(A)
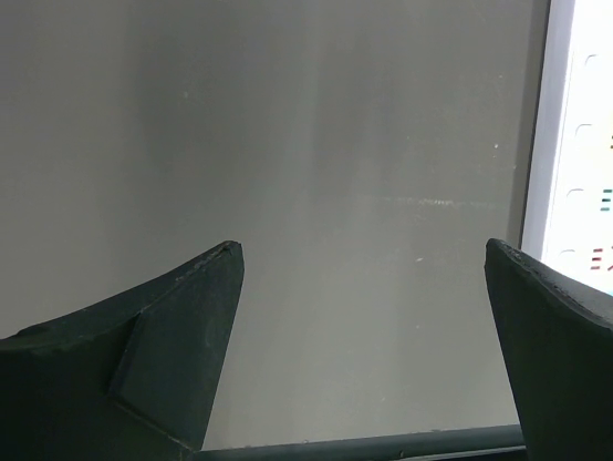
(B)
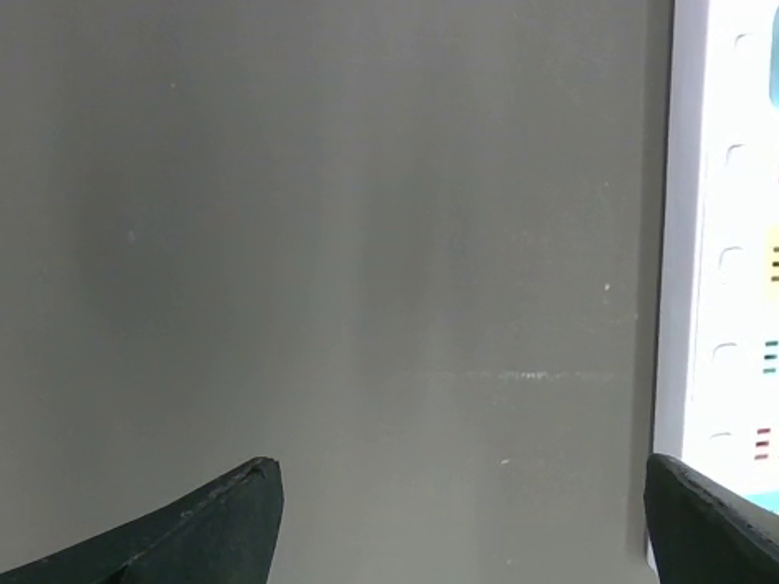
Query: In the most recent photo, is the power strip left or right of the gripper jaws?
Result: Right
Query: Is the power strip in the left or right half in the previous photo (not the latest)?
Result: Right
